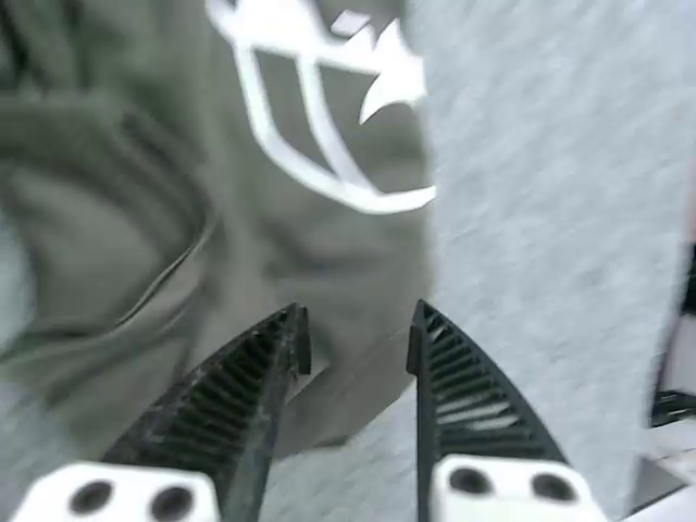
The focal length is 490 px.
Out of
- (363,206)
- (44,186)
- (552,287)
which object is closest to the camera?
(44,186)

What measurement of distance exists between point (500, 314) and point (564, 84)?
12.3 cm

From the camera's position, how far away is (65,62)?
0.161 metres

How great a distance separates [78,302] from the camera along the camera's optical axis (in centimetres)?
17.4

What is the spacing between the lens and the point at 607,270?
0.931 ft

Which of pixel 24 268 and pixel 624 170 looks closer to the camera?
pixel 24 268

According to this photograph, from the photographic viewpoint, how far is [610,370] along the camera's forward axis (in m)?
0.302

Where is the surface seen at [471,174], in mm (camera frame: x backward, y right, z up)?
(-241, 63, 41)

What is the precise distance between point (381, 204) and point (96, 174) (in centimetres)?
11.1

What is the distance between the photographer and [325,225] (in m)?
0.204

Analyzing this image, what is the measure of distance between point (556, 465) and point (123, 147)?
0.520 feet

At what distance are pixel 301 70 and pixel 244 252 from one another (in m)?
0.075

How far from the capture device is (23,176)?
0.530 feet

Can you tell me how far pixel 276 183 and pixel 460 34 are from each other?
0.379ft

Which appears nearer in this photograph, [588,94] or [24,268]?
[24,268]

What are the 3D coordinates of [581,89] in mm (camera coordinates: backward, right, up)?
(-259, 125, 88)

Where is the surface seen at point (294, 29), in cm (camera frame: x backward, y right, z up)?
(-19.1, -1.8, 8.8)

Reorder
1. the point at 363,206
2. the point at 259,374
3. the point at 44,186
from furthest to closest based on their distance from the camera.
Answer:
the point at 363,206 > the point at 44,186 > the point at 259,374

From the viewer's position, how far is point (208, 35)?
0.178 m

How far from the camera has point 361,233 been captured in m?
0.211

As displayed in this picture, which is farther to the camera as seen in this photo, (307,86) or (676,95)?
(676,95)

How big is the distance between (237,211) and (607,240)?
0.209 meters

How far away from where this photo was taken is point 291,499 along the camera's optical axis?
0.743ft
